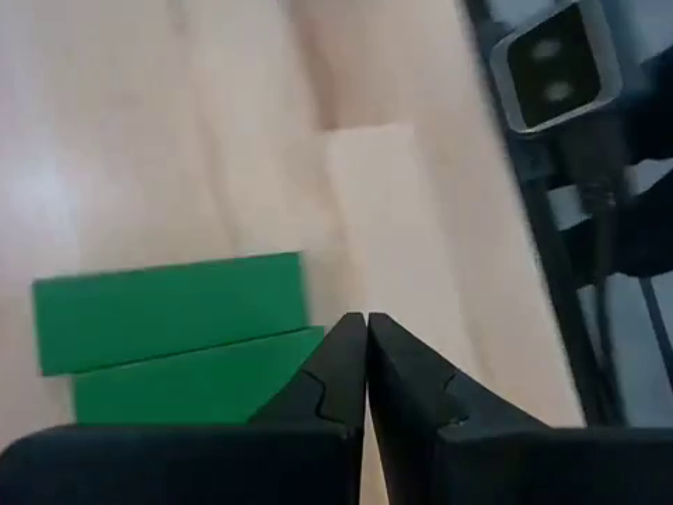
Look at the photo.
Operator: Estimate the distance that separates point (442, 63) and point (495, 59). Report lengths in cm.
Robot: Looks like 2.4 centimeters.
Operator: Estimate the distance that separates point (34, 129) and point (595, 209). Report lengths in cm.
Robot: Looks like 21.6 centimeters.
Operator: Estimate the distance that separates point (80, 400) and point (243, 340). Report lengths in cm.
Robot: Looks like 4.7 centimeters.
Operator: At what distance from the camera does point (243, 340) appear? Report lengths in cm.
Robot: I'd estimate 14.2 centimeters.
